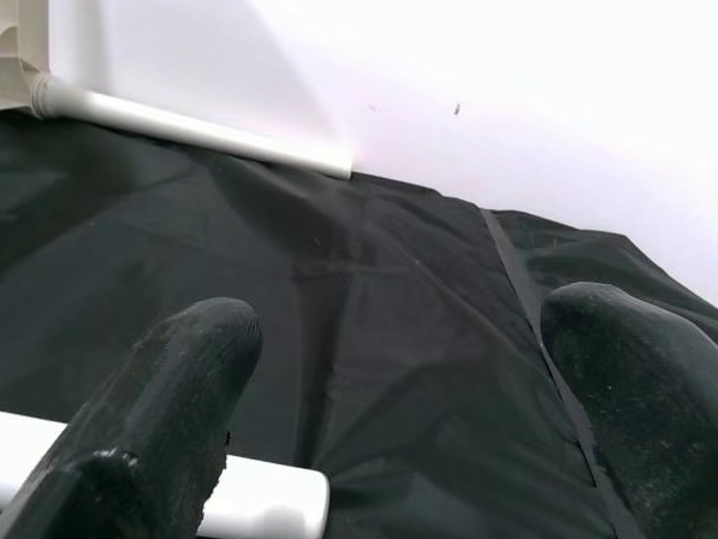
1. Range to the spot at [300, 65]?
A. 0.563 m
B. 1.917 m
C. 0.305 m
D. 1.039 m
A
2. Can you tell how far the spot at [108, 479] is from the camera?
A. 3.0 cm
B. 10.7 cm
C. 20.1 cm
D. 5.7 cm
D
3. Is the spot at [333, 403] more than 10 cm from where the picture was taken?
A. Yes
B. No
A
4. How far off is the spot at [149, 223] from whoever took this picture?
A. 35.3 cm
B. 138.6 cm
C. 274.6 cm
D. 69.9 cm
A
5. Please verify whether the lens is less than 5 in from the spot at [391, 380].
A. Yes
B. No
B
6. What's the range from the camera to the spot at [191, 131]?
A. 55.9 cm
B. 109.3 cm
A
